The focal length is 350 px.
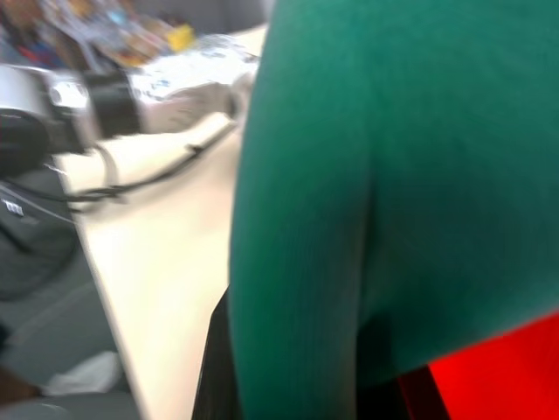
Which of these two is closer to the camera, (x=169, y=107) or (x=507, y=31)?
(x=507, y=31)

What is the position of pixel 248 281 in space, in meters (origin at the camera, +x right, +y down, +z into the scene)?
(-0.004, 0.011, 0.052)

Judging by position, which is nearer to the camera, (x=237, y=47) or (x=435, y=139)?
(x=435, y=139)

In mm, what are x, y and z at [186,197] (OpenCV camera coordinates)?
(-89, -13, 349)

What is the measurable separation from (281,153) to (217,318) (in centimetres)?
3.5

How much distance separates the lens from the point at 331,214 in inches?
1.91

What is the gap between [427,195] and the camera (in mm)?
51

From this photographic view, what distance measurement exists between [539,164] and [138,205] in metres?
0.354

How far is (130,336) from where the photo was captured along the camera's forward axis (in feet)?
0.792

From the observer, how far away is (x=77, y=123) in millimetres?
279

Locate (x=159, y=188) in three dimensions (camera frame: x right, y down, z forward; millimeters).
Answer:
(-124, -23, 368)

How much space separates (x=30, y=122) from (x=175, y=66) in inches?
4.94

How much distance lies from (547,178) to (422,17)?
3.0 centimetres

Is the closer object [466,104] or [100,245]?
[466,104]

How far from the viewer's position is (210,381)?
0.184 ft

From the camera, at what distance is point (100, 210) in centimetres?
36.1

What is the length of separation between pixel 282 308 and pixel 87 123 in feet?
0.962

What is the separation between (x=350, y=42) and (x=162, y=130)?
295mm

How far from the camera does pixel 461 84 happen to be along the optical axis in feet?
0.163

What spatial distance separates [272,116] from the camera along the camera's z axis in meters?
0.053

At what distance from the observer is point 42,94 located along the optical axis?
0.264m
